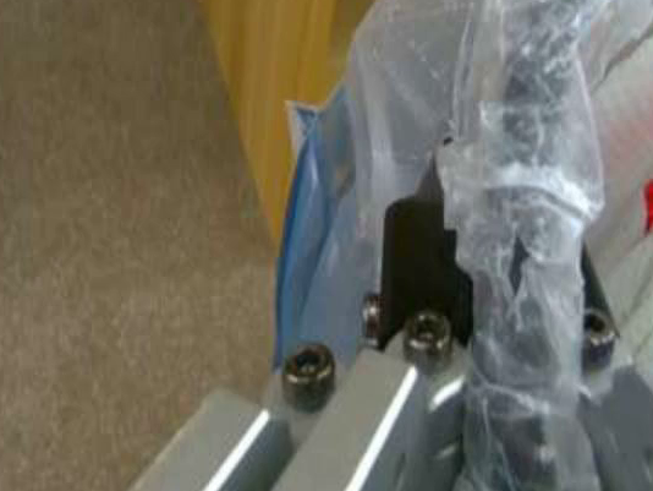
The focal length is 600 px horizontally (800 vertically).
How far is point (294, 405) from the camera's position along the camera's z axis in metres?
0.098

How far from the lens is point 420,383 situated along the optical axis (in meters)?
0.090

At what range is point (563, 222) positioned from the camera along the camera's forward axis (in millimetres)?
95

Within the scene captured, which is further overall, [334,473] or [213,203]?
[213,203]

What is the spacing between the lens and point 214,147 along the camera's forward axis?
0.693 meters

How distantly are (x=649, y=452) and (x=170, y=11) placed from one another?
802 millimetres

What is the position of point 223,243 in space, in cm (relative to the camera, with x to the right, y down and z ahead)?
(-10.2, -0.3, 62.8)

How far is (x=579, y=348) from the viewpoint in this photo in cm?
9.3

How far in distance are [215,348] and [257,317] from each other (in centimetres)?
4.5

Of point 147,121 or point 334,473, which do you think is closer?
point 334,473

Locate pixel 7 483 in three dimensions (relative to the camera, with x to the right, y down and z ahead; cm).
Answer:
(-23.4, 13.1, 48.8)

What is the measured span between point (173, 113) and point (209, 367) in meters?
0.258

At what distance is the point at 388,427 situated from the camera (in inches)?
3.20

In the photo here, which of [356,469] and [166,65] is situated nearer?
[356,469]

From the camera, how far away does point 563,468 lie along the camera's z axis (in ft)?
0.295

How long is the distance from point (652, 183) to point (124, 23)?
0.727 m

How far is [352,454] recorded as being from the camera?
7.8 centimetres

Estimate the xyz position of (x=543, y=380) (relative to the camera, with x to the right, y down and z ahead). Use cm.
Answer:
(3.4, 1.6, 9.2)

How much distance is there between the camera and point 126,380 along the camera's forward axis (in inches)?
21.27

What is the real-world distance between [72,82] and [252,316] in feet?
1.013

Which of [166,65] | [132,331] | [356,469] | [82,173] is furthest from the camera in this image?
[166,65]

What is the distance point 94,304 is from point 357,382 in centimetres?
52.8

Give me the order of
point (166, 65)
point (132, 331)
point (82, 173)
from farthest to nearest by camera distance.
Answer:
point (166, 65)
point (82, 173)
point (132, 331)
